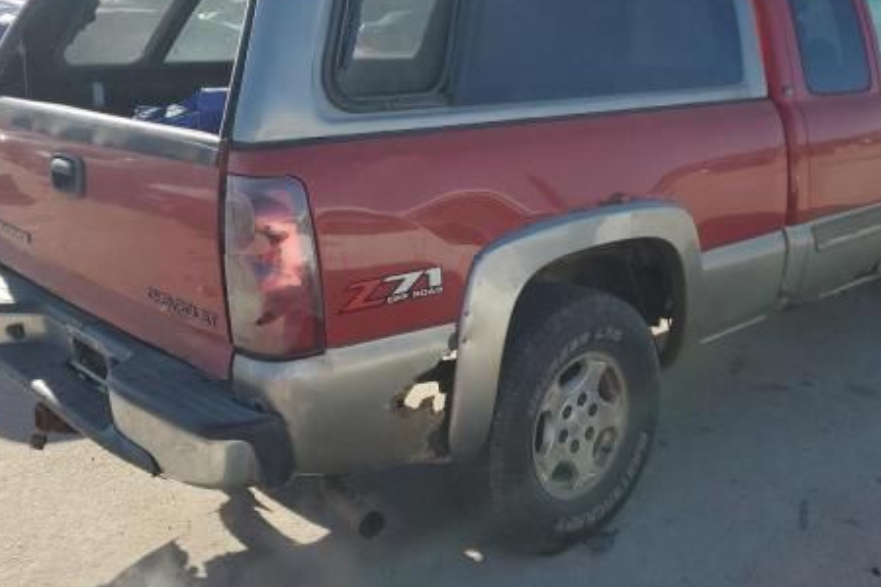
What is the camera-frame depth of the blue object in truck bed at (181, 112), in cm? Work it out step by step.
Edges: (137, 108), (221, 122)
Actual span across the view ≈ 30.3 cm
Span in the image = sqrt((221 - 137)^2 + (122 - 108)^2) = 85 px
Focal length ≈ 920 px
Distance = focal length * actual span / span in the image = 920 * 30.3 / 85 = 328.0 cm
